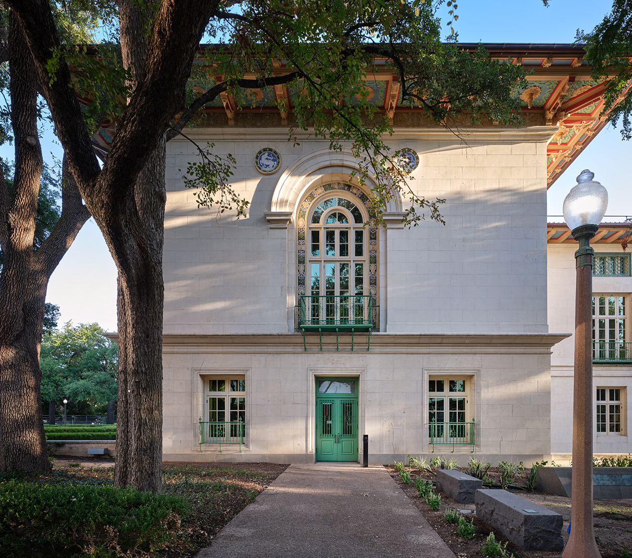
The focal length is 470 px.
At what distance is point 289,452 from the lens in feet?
52.1

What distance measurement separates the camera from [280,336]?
16.0 m

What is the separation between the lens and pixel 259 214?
54.4ft

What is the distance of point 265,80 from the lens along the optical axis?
899cm

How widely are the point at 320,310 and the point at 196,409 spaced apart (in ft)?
17.9

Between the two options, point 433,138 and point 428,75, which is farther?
point 433,138

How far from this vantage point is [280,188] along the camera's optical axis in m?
16.5

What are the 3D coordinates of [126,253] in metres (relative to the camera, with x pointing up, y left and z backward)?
(0.38, 2.79, -7.00)

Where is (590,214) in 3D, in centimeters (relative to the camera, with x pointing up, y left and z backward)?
(80, -342, -574)

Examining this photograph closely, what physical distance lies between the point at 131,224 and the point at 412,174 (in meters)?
12.0

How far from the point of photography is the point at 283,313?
53.2 feet

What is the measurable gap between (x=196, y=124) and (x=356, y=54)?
8032mm

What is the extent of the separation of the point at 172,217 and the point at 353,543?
1271 cm

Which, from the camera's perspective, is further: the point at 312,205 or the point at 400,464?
the point at 312,205

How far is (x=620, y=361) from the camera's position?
21.5 metres

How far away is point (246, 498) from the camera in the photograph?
993 centimetres

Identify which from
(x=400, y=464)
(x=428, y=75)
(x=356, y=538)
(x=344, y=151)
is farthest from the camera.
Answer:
(x=344, y=151)

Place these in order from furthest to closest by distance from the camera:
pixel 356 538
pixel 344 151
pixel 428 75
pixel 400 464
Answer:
pixel 344 151 → pixel 400 464 → pixel 428 75 → pixel 356 538

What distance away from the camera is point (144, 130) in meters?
5.48

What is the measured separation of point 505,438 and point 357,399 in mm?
5102

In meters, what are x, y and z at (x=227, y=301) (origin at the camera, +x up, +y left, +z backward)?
(-0.76, 3.03, -16.37)

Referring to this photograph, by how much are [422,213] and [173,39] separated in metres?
12.5

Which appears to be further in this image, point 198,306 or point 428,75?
point 198,306
